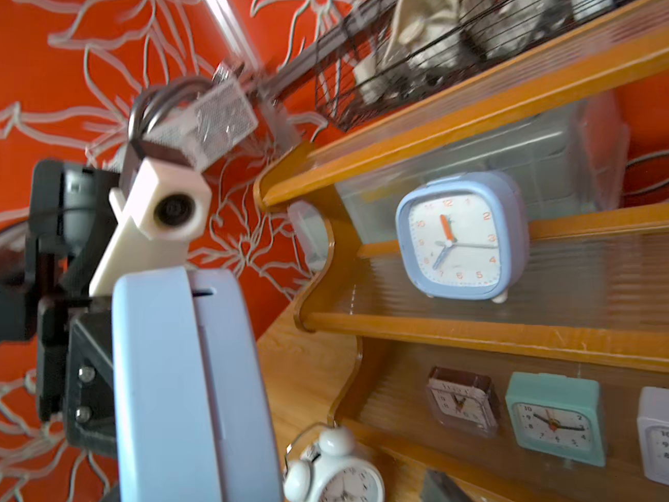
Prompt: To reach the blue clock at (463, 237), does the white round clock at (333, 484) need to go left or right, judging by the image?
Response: Right.

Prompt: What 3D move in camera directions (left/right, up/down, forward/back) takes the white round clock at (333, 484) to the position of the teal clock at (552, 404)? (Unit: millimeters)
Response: 166 mm to the right, then 90 mm up, then 61 mm back.

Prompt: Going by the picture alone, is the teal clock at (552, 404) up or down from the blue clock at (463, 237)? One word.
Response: Down.

